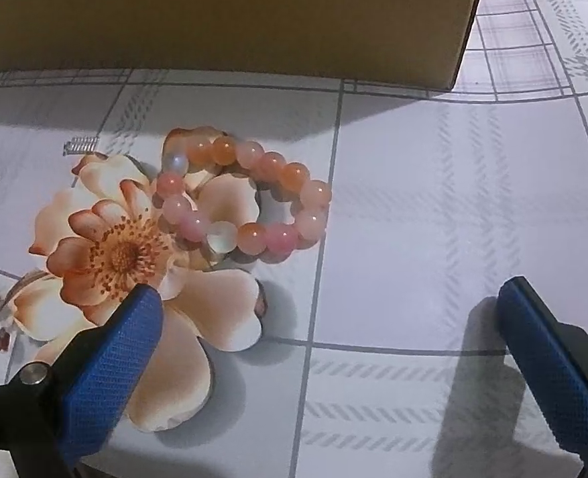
Query: Estimate depth: pixel <121, 429>.
Result: The camera is 10.7 cm from pixel <121, 429>.
Query: If I'm looking through this camera, how far away is pixel <400, 468>?
Result: Its depth is about 9.7 cm.
Query: Which of pixel <33, 38> and pixel <451, 187> is the camera farther from?
Result: I think pixel <33, 38>.
Query: camera to pixel <213, 107> distance pls
Result: Approximately 15.8 cm.
Query: In this picture, how far from the camera is pixel <108, 384>?
Result: Roughly 8.3 cm from the viewpoint.
